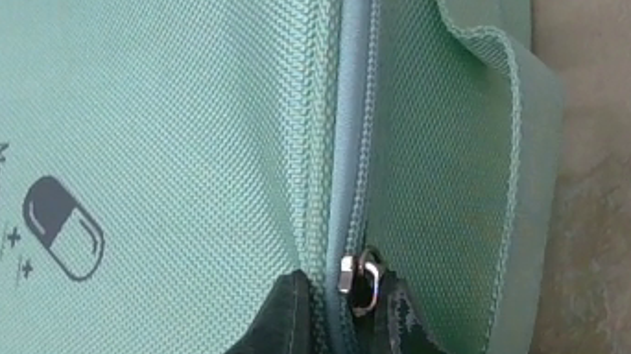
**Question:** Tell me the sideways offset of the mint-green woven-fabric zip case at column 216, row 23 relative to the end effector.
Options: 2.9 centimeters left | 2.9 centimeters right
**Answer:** 2.9 centimeters left

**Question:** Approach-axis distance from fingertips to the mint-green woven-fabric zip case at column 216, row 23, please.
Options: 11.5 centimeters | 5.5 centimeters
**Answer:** 5.5 centimeters

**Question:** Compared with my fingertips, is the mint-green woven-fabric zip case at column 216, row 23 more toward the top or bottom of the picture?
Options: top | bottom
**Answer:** top

